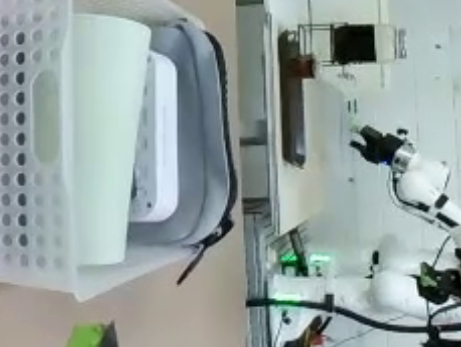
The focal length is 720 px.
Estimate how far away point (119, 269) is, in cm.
48.4
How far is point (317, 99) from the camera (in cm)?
282.9
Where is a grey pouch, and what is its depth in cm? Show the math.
Location: (198, 220)
Endpoints: (179, 245), (204, 30)
Size in pixels = sqrt((204 - 179)^2 + (245 - 30)^2) = 216 px
True size ≈ 18.4 cm
Depth = focal length * true size / size in pixels = 720 * 18.4 / 216 = 61.3 cm
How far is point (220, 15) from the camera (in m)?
1.07
